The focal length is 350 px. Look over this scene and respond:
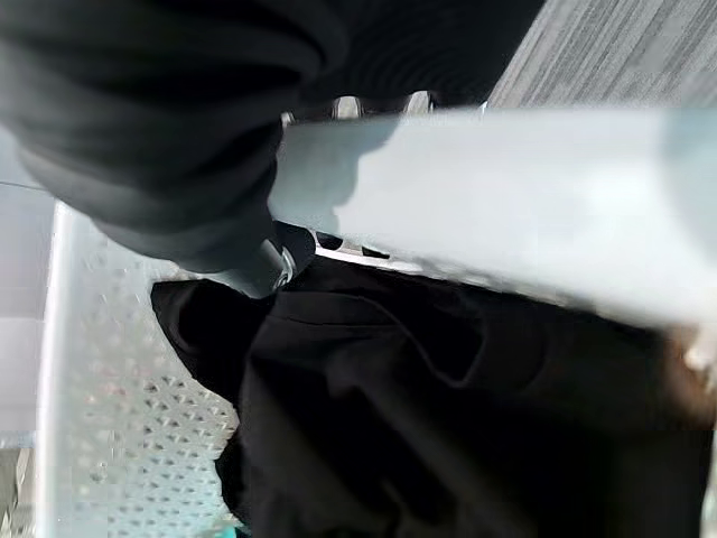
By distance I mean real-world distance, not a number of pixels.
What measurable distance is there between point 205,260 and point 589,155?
83 millimetres

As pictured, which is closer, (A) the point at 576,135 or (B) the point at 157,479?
(A) the point at 576,135

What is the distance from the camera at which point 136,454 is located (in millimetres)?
214

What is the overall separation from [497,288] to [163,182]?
81 millimetres

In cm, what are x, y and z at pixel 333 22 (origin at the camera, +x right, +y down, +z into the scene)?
(-0.1, -4.3, 5.8)

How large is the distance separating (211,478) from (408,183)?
0.256 metres

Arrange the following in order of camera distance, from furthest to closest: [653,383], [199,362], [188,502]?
[188,502], [199,362], [653,383]

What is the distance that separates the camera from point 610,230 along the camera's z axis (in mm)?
62

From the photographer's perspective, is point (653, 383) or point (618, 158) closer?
point (618, 158)

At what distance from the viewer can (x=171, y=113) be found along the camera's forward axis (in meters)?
0.055

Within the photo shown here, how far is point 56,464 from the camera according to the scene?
0.195 metres

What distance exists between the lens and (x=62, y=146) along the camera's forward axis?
57 millimetres

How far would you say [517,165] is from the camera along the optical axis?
0.068 metres

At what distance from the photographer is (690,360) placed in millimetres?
89

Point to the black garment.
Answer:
(448, 426)

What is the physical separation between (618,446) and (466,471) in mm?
37

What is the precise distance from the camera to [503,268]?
76 mm

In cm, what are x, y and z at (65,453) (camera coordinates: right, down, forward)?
(-15.4, 9.3, 19.7)
